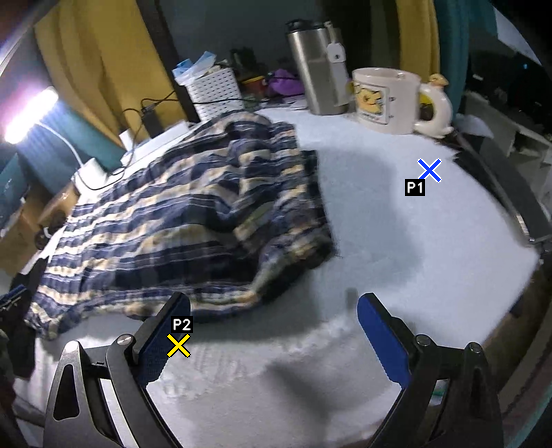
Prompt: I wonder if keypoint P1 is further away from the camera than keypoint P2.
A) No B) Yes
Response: B

